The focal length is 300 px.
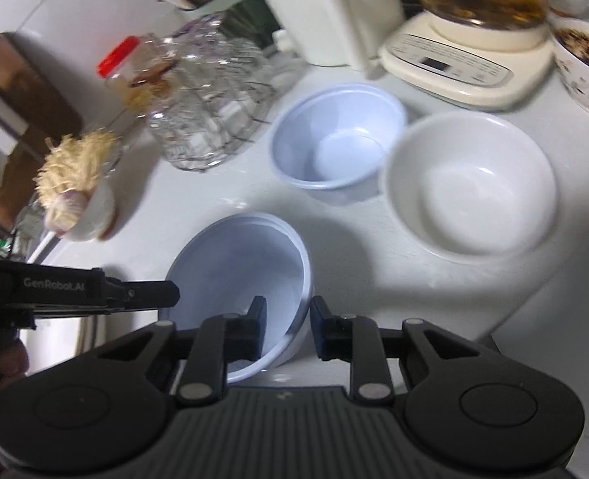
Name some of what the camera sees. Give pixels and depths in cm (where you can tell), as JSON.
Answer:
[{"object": "white bowl", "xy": [470, 186], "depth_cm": 20.5}, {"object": "glass teapot", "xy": [483, 2]}, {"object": "patterned bowl", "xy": [585, 70]}, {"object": "pale blue plastic bowl", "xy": [240, 272], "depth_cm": 20.6}]

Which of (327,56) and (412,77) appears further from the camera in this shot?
(327,56)

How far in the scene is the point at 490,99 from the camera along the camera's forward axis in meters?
0.20

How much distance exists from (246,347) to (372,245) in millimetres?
151

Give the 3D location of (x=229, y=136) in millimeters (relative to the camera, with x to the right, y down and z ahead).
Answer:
(-77, -123, 342)

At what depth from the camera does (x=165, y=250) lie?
0.32 metres

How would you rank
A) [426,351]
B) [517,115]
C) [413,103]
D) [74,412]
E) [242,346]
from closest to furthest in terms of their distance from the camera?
[74,412] < [426,351] < [242,346] < [517,115] < [413,103]

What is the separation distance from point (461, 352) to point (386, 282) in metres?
0.14

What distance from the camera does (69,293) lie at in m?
0.12

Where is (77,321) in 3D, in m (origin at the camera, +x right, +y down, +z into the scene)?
(-0.289, 0.113, 0.323)

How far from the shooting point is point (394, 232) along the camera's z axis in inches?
8.68

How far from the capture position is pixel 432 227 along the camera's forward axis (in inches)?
8.17

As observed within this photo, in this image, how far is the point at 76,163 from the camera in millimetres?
346

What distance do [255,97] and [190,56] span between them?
10.4cm

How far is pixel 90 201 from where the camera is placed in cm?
32.8

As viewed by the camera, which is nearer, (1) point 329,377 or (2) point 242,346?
(2) point 242,346

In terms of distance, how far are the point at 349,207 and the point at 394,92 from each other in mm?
150

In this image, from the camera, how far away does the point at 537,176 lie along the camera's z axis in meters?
0.15
